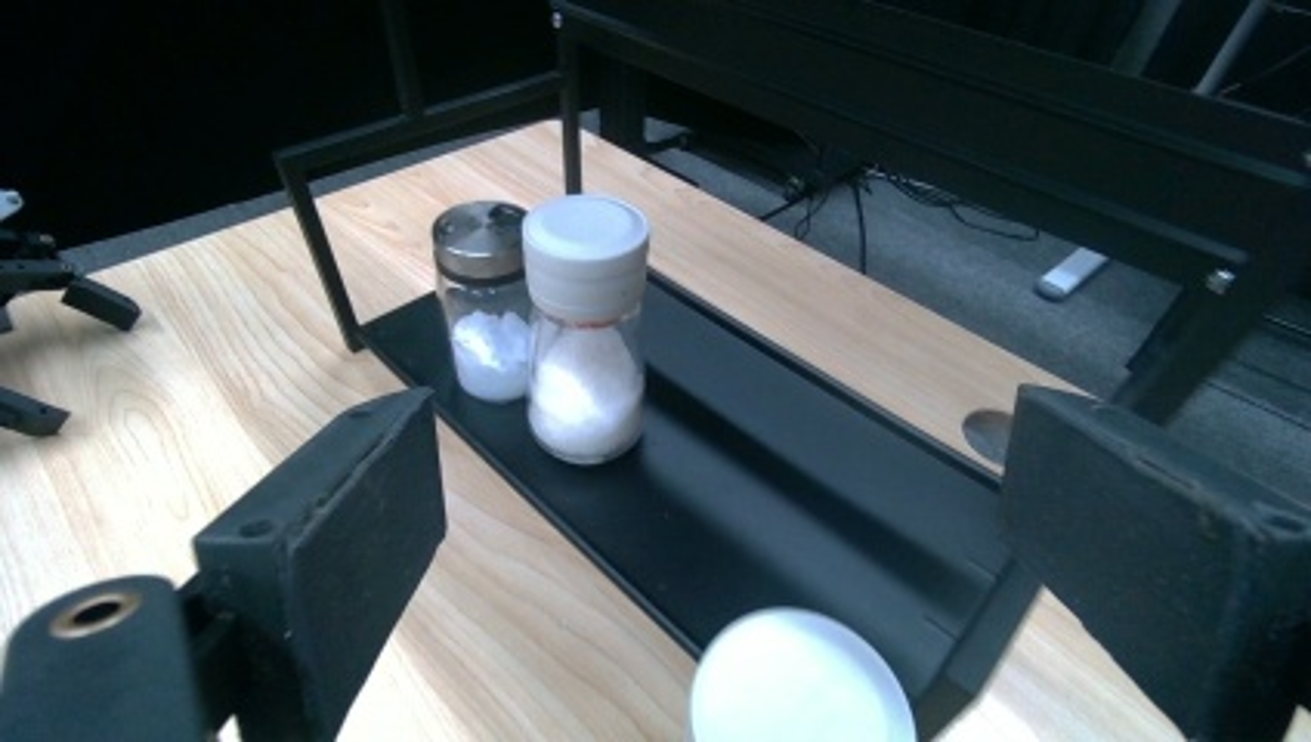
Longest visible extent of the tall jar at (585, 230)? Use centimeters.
13.7
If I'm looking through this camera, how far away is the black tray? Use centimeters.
35.9
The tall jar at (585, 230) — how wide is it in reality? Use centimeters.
4.9
